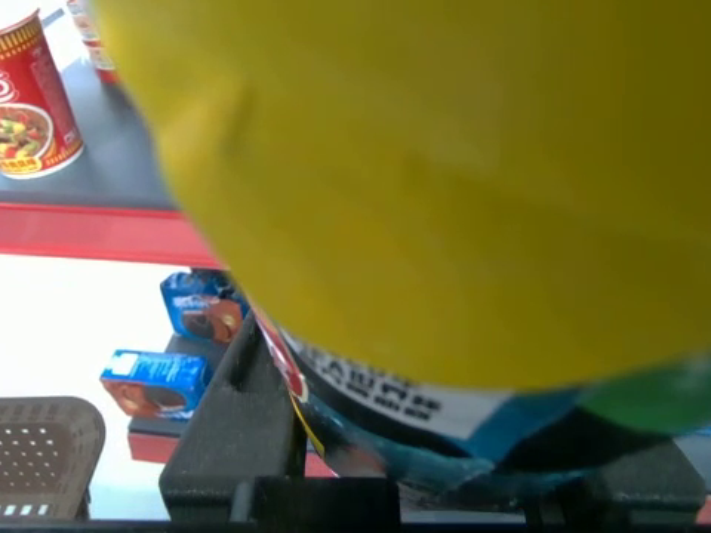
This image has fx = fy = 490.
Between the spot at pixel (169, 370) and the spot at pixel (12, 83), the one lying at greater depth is the spot at pixel (169, 370).
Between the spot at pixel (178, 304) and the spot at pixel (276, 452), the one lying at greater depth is the spot at pixel (178, 304).
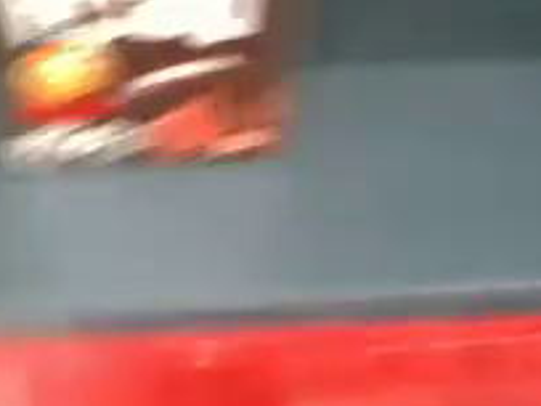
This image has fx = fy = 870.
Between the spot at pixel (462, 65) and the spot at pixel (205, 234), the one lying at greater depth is the spot at pixel (462, 65).
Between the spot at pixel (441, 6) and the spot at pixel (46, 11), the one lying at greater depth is the spot at pixel (441, 6).
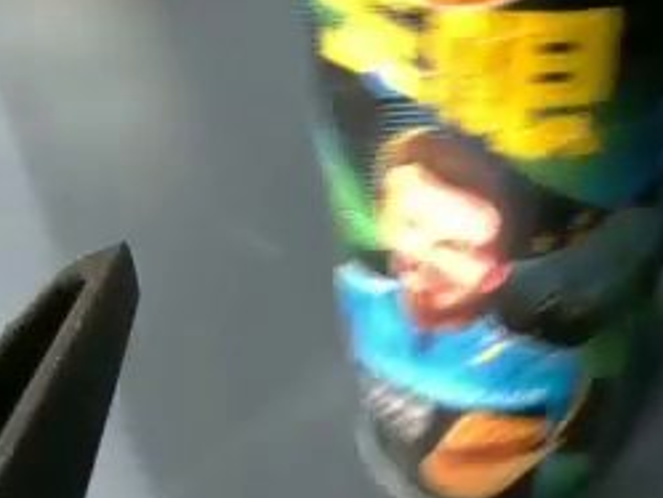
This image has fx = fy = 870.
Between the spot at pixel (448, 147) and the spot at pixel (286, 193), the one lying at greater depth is the spot at pixel (286, 193).
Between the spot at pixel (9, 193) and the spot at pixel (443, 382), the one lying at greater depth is the spot at pixel (9, 193).
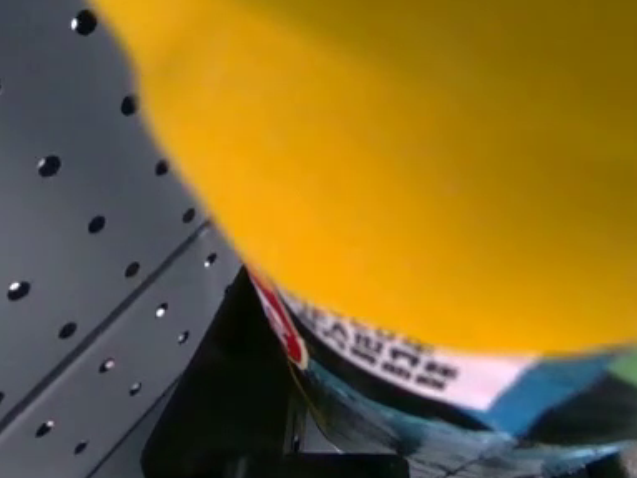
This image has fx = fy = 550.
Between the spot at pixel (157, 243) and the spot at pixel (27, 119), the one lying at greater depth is the spot at pixel (157, 243).
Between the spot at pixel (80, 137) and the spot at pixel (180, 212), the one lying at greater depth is the spot at pixel (180, 212).
